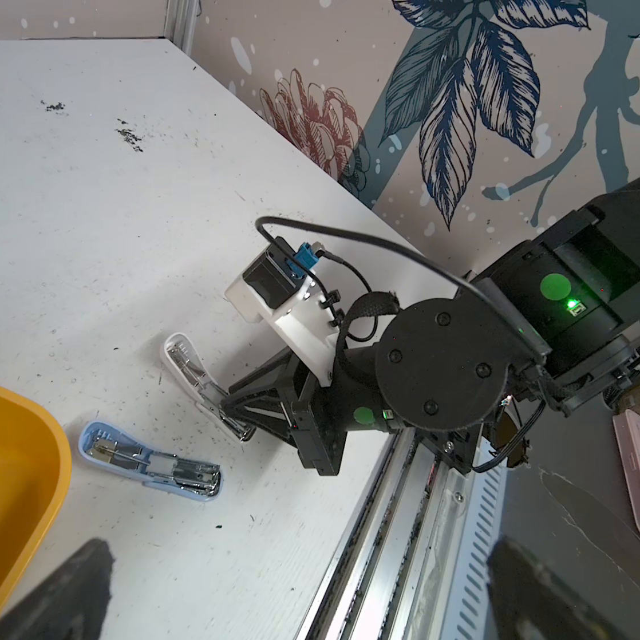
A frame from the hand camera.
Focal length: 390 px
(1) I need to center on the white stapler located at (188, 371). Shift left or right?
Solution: left
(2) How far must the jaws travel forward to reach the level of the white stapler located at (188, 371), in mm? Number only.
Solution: 247
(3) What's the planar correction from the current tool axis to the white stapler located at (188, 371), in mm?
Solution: 98 to the left / 101 down
